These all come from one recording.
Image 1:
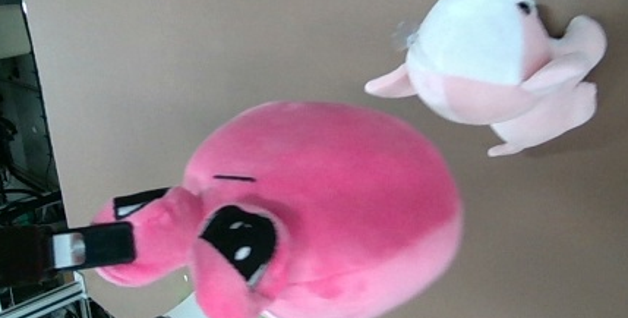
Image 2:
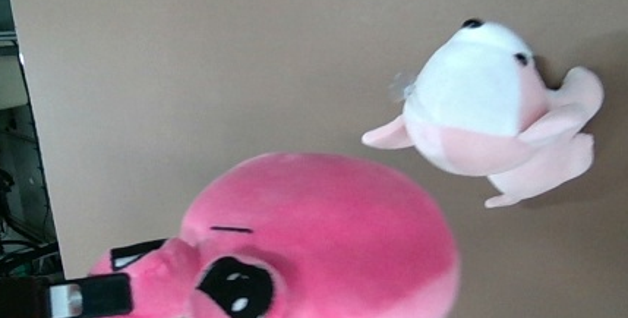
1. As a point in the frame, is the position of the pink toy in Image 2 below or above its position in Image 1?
below
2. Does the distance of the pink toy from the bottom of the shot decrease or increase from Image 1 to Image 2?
decrease
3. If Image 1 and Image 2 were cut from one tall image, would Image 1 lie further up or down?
down
